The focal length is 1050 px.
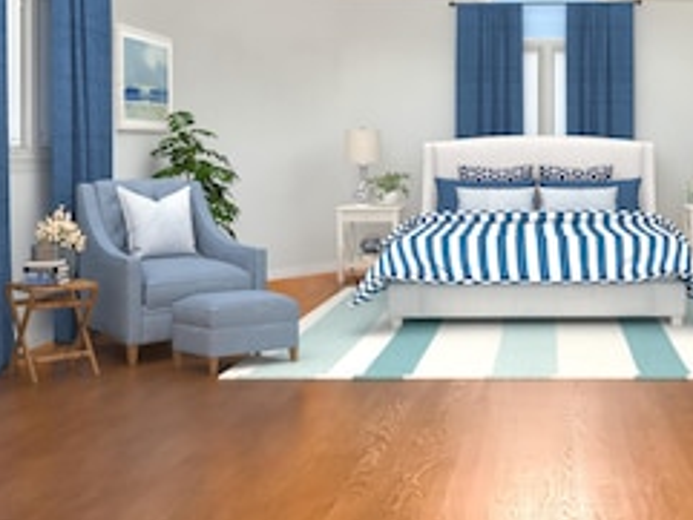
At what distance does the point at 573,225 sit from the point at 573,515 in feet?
11.8

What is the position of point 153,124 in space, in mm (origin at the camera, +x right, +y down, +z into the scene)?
(-1286, -948, 7617)

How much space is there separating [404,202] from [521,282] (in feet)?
9.41

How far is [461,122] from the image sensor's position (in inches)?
356

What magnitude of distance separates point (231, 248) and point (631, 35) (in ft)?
14.4

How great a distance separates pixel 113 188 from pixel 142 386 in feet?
4.88

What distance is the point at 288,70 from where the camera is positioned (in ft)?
29.4

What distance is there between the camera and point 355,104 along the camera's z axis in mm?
9258

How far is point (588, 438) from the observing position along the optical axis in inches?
153

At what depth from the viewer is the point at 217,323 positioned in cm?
540

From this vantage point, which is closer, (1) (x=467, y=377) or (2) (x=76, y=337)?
(1) (x=467, y=377)

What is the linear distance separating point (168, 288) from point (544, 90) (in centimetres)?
460

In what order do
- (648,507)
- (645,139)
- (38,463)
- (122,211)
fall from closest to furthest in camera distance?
(648,507)
(38,463)
(122,211)
(645,139)

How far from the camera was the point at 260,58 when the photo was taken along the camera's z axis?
8.78 meters

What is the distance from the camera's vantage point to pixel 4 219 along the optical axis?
5.60m

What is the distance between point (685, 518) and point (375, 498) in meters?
0.97

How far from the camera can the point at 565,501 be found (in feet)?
10.6

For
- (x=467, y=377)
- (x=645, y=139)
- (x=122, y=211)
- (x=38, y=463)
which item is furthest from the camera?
(x=645, y=139)

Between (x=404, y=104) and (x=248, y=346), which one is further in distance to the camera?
(x=404, y=104)

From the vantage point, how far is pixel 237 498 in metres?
3.51

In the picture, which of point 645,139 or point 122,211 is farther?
point 645,139

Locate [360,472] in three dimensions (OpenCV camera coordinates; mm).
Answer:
(65, 717, 3664)

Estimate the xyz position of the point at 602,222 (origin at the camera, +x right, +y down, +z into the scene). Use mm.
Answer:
(1665, -239, 6658)
